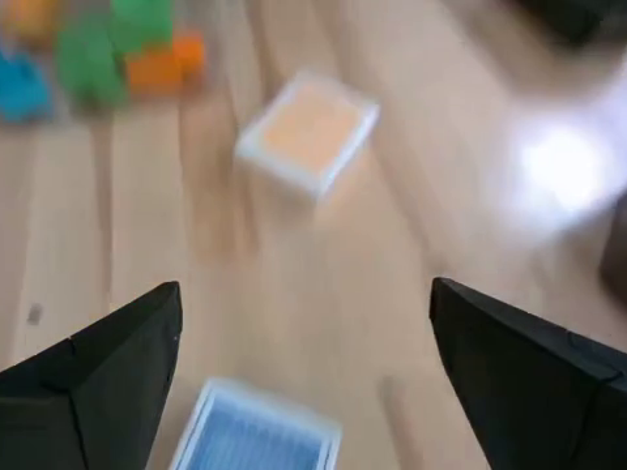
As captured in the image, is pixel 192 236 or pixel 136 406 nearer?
pixel 136 406

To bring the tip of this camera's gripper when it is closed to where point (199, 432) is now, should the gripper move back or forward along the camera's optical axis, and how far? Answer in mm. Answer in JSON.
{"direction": "forward", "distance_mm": 68}

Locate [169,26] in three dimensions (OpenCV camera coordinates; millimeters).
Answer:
(-94, -135, 265)

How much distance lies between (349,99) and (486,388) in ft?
0.852

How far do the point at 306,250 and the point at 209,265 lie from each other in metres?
0.059

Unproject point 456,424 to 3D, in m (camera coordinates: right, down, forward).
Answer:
(0.072, 0.096, 0.222)

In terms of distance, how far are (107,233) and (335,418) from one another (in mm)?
162

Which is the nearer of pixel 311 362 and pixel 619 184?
pixel 311 362

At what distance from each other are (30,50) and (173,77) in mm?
111

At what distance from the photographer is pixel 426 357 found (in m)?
0.238

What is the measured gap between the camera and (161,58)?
27.9 centimetres

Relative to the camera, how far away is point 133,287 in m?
0.225

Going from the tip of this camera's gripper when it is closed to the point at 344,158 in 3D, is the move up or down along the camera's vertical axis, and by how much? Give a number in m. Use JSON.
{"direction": "up", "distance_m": 0.067}

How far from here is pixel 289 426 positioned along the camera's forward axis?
188mm

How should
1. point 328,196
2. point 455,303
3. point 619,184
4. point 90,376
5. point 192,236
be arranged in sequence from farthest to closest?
point 619,184, point 328,196, point 192,236, point 455,303, point 90,376

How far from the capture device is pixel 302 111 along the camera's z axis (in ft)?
0.975

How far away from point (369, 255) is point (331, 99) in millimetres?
120

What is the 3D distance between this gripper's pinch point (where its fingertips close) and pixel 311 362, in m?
0.124

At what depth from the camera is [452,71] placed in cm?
38.6

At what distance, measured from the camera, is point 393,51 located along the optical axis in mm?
386

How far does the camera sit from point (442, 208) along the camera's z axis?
29.7 cm

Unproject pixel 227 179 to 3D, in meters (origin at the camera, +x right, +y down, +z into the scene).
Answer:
(-0.057, -0.037, 0.275)

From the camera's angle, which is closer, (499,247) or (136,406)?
(136,406)

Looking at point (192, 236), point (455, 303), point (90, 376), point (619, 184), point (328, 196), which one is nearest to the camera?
point (90, 376)

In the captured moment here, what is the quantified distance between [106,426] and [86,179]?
0.747 ft

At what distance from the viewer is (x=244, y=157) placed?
273 mm

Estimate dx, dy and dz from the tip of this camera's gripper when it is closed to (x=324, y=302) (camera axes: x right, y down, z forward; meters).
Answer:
(0.005, 0.021, 0.133)
